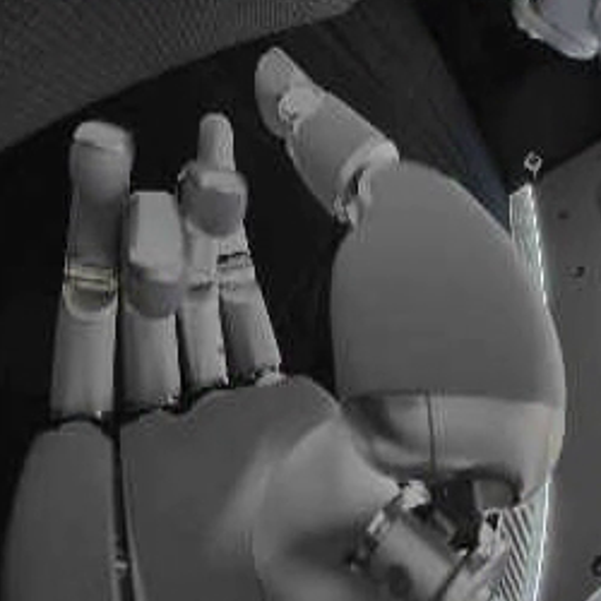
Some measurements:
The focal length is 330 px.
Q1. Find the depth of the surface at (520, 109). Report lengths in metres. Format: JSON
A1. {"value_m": 3.053}

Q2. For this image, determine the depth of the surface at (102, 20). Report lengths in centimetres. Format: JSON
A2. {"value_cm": 15.8}

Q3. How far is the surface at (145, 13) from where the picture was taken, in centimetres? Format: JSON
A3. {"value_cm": 18.8}

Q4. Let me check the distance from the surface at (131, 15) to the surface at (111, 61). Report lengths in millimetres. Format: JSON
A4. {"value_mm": 44}

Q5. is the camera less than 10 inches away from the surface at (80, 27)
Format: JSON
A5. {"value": true}

